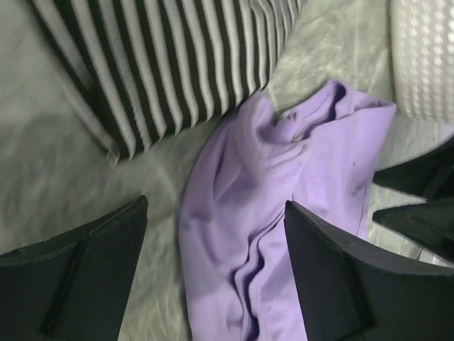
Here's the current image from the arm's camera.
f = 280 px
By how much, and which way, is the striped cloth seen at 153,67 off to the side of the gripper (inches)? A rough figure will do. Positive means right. -1
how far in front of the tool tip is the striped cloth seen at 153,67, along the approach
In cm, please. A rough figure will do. 4
